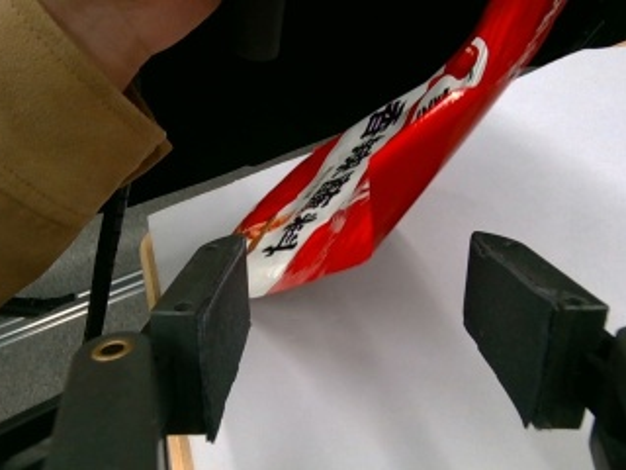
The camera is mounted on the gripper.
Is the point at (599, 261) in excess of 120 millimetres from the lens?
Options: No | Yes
Yes
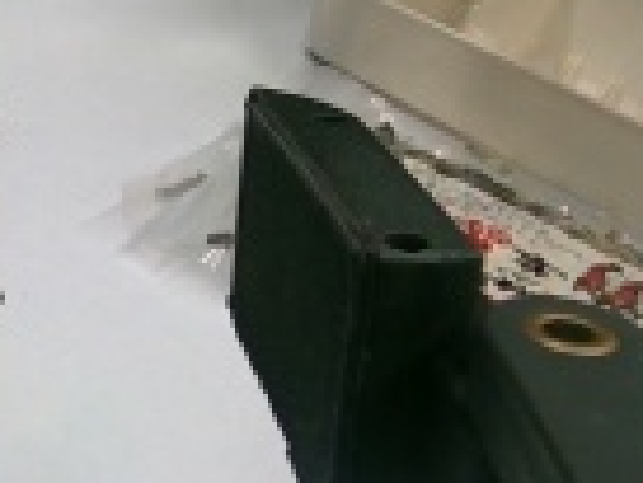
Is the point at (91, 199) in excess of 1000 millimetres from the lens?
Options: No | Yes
No
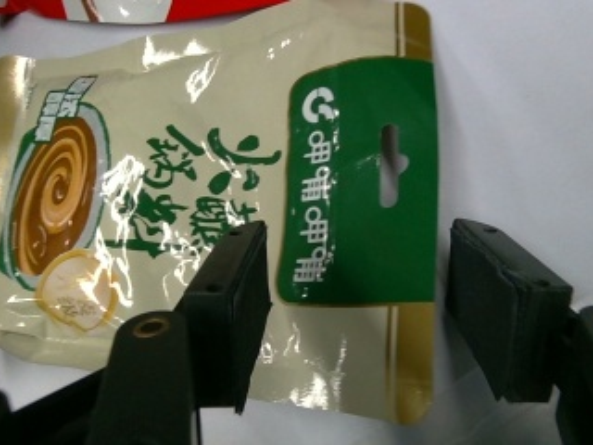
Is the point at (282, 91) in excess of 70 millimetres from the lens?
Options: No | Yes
Yes
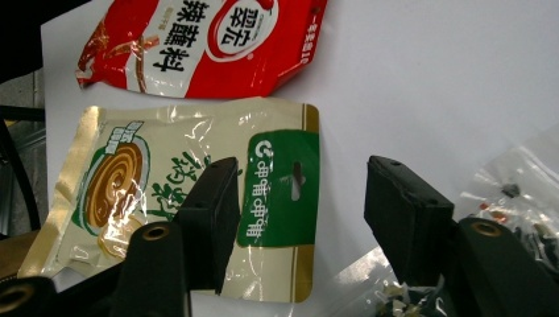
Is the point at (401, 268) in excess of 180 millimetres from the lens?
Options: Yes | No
No
